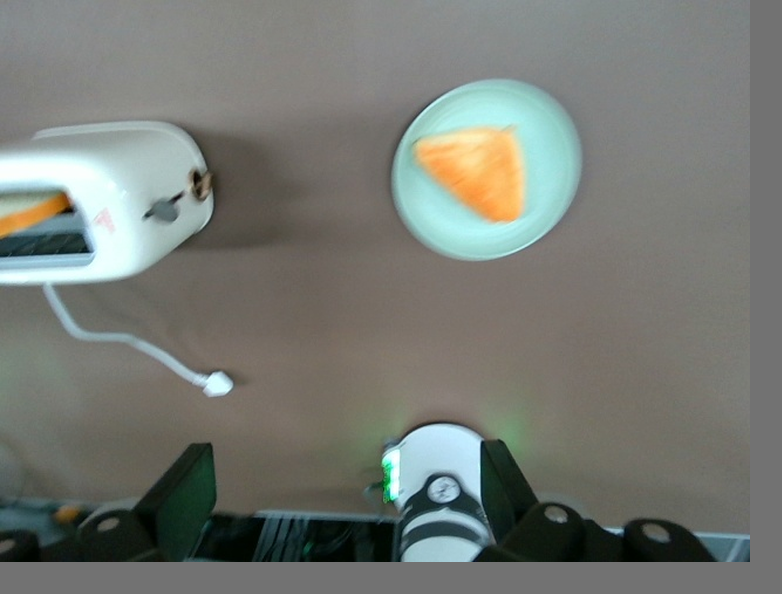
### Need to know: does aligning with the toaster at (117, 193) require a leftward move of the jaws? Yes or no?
Yes.

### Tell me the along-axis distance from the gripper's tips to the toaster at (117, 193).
Roughly 26.5 centimeters.

